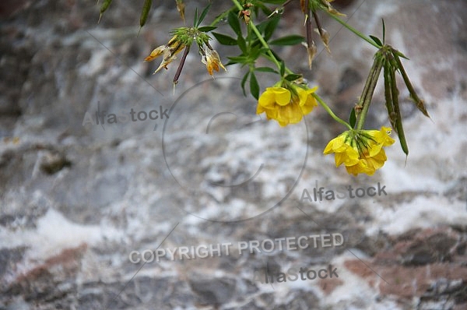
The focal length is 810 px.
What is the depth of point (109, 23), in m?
0.304
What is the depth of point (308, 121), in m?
0.293
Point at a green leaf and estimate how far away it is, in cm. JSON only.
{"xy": [288, 40], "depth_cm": 26.2}
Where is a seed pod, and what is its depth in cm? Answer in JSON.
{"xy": [398, 110], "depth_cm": 22.2}
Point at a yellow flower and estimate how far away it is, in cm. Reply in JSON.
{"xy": [360, 149], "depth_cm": 21.5}
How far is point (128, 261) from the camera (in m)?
0.282
